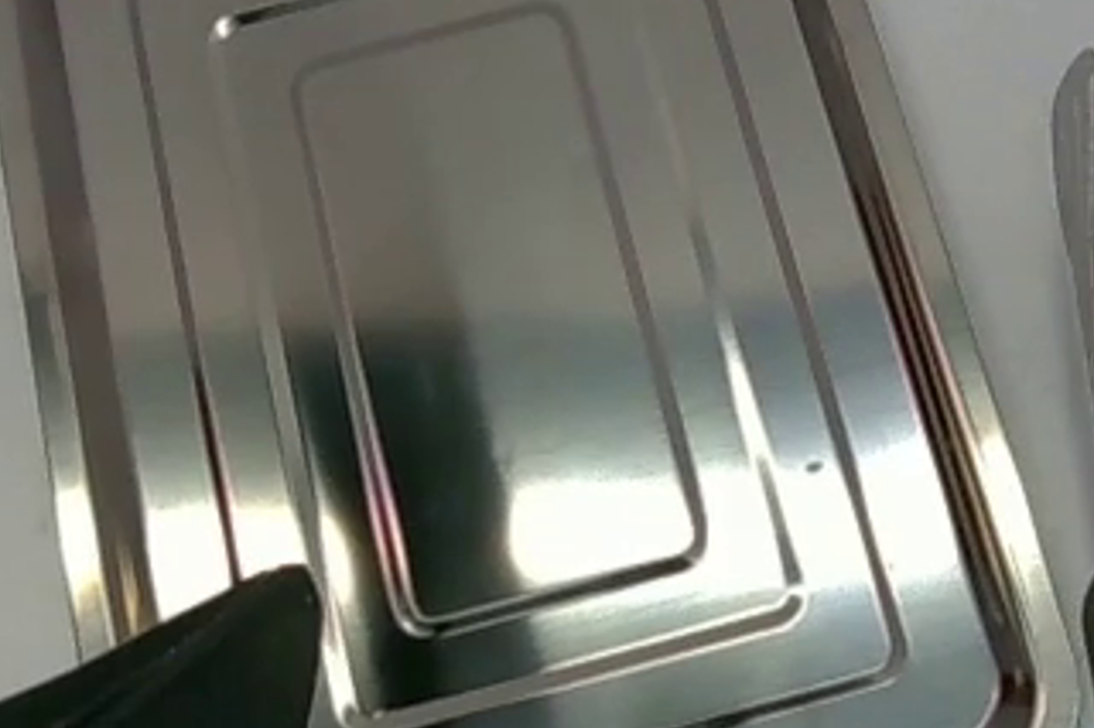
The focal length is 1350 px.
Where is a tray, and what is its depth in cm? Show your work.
Location: (483, 247)
Edges: (51, 473), (932, 220)
Apparent size = sqrt((932 - 51)**2 + (473 - 220)**2) = 917 px
Actual size ~ 26.2 cm
Distance = focal length * actual size / apparent size = 1350 * 26.2 / 917 = 38.6 cm
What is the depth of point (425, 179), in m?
0.399
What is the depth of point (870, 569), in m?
0.370
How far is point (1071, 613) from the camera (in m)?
0.367
